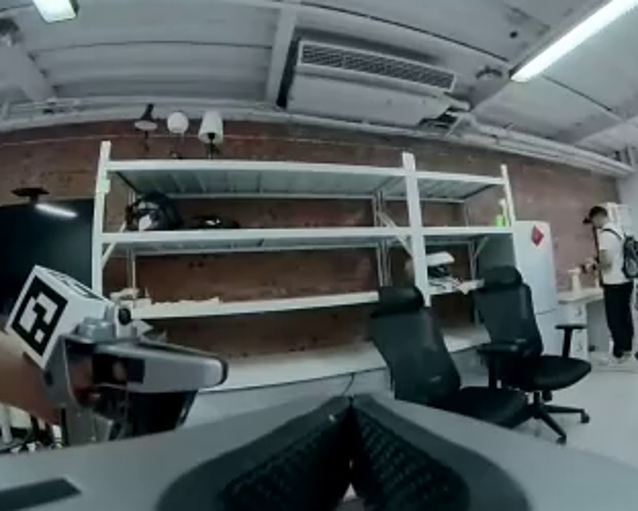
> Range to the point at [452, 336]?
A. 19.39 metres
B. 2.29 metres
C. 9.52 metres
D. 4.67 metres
B
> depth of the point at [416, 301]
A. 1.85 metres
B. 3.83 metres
A
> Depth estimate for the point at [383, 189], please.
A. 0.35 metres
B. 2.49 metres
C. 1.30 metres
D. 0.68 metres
B
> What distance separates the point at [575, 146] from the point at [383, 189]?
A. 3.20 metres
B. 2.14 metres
A
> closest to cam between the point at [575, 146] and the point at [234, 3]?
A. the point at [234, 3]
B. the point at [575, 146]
A
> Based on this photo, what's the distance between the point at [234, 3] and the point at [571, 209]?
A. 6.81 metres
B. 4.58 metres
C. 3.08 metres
B
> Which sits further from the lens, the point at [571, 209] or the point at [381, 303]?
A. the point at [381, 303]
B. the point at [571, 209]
B
